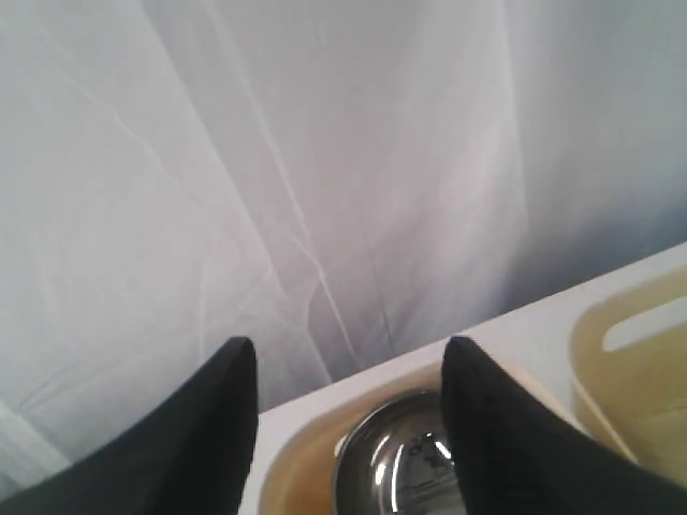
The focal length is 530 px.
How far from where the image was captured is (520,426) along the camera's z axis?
80 mm

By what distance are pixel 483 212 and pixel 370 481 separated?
0.305m

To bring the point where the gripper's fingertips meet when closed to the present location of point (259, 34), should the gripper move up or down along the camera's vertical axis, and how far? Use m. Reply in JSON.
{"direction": "up", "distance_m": 0.175}

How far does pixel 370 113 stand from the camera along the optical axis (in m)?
0.444

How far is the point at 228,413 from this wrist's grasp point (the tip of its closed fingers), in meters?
0.034

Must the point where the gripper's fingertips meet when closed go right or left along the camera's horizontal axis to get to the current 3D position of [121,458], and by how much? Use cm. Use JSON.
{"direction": "left", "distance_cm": 3.1}

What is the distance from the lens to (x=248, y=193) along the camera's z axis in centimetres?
45.5

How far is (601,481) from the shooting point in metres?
0.066

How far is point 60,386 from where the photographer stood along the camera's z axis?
1.687ft

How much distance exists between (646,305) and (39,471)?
603mm

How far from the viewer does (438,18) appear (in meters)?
0.412

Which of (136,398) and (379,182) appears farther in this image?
(136,398)

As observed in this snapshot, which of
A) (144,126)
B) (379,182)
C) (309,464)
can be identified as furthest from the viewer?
(379,182)

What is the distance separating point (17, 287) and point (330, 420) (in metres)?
0.291

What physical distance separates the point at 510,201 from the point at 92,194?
1.266 feet

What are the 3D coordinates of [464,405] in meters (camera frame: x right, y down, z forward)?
(0.023, 0.033, 0.100)

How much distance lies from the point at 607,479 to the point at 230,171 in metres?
0.401

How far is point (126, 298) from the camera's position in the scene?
0.480 meters

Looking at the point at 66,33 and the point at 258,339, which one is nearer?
the point at 66,33

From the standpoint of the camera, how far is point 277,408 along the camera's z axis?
0.524 m

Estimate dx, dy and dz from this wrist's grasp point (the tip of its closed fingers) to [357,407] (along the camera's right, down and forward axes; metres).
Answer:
(0.008, 0.081, 0.225)

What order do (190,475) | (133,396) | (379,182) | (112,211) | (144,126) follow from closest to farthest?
(190,475), (144,126), (112,211), (379,182), (133,396)

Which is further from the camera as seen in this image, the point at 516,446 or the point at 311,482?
the point at 311,482

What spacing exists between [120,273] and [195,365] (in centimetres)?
14.0

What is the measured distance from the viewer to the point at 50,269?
0.442 m

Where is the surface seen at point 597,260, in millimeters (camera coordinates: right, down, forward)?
(299, 32, 626)

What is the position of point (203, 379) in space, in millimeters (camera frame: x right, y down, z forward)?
(-25, 26, 95)
